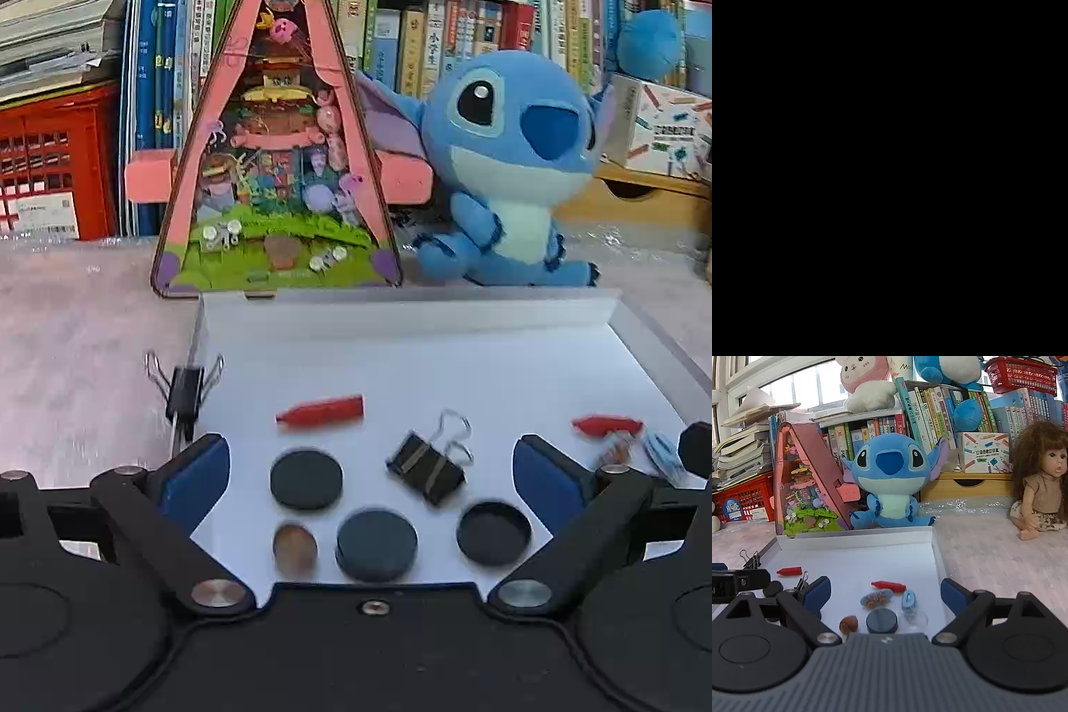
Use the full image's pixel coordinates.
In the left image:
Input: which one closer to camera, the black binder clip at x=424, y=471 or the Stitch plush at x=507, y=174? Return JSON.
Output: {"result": "black binder clip"}
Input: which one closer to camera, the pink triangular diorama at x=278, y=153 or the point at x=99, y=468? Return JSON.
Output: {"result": "point at x=99, y=468"}
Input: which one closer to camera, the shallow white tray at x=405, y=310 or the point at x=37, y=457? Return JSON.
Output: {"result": "point at x=37, y=457"}
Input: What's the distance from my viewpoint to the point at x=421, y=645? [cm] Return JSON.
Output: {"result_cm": 5}
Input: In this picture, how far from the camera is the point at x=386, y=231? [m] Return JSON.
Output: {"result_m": 0.37}
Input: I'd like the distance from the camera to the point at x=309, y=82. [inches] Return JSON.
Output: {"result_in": 12}
